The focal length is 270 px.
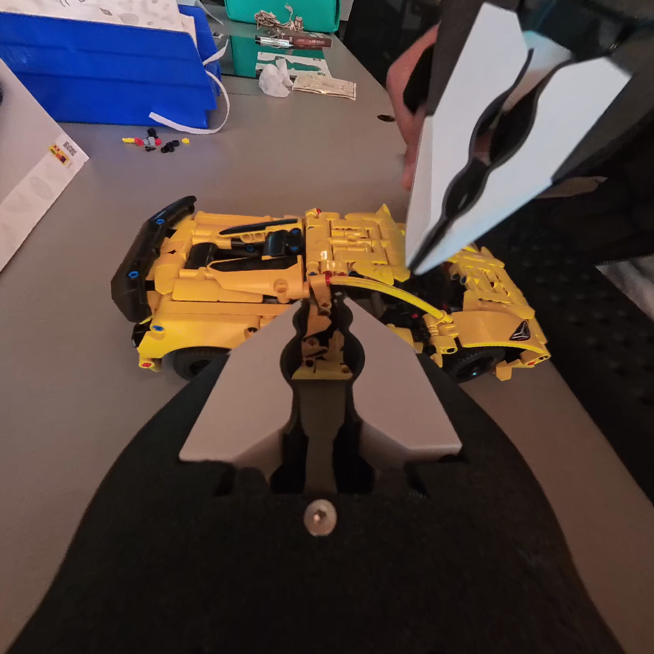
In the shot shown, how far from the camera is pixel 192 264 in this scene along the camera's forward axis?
0.530ft

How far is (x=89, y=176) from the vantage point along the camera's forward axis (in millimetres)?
307

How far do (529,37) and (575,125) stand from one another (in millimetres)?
46

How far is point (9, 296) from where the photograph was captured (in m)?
0.202

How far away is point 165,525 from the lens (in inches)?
1.96

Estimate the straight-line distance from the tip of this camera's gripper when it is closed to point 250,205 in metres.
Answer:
0.213

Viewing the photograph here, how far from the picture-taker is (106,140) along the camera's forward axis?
14.13 inches

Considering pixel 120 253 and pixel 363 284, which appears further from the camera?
pixel 120 253

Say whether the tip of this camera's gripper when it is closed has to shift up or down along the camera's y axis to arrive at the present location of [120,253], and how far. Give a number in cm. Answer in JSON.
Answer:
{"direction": "up", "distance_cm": 5.0}

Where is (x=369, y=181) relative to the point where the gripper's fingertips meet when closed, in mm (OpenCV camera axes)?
(56, -181, 214)

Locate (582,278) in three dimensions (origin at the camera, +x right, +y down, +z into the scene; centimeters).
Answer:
(23.6, -4.5, 25.3)

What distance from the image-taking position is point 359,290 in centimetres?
15.7

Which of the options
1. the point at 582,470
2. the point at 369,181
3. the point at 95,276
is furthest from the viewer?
the point at 369,181

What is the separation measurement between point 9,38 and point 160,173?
208 mm

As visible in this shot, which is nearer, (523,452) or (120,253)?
(523,452)

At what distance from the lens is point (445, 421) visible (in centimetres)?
7.2

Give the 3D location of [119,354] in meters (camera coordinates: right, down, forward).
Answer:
(-0.139, 0.019, 0.184)

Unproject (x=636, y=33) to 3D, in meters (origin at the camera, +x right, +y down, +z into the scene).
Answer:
(0.114, -0.108, 0.101)

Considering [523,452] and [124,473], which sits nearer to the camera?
[124,473]

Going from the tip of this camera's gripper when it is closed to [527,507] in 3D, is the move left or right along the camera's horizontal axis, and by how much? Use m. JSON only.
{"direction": "right", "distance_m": 0.040}

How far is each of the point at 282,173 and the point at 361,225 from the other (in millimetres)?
237

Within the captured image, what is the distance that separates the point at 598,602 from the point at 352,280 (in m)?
0.198

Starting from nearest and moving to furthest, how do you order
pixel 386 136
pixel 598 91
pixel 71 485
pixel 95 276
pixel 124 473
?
pixel 124 473, pixel 598 91, pixel 71 485, pixel 95 276, pixel 386 136

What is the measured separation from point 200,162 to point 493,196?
0.365 metres

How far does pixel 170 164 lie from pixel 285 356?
0.370 m

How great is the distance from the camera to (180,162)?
0.344 m

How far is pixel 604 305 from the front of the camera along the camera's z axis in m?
0.233
